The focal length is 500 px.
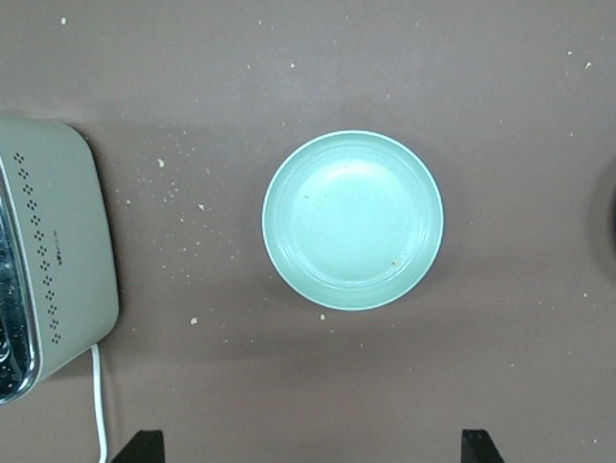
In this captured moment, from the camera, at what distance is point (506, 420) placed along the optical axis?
0.590 metres

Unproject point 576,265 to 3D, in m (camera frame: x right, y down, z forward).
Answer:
(0.313, 0.039, 0.561)

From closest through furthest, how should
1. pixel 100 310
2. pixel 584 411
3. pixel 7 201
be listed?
pixel 7 201
pixel 100 310
pixel 584 411

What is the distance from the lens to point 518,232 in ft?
1.839

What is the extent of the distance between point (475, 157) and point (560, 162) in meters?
0.098

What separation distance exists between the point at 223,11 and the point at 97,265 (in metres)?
0.300

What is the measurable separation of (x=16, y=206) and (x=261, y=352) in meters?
0.300

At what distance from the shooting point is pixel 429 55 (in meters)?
0.542

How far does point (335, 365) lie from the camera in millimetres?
594

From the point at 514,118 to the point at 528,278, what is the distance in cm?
18.3

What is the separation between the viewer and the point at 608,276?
1.837ft

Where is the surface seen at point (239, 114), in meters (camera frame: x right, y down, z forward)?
(-0.075, -0.128, 0.564)

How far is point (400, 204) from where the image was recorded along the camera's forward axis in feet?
1.834

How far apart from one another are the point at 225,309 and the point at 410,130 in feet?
0.968

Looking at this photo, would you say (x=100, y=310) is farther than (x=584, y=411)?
No

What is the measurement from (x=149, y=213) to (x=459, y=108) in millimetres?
366

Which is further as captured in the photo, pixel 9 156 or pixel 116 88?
pixel 116 88

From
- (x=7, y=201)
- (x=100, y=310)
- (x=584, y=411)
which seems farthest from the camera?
(x=584, y=411)

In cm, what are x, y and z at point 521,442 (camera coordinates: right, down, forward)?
(26.5, 26.2, 59.3)

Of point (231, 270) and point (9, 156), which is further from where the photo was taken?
point (231, 270)

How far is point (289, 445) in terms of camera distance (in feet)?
2.004

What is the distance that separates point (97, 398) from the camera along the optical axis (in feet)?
2.006

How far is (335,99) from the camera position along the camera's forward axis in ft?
1.821
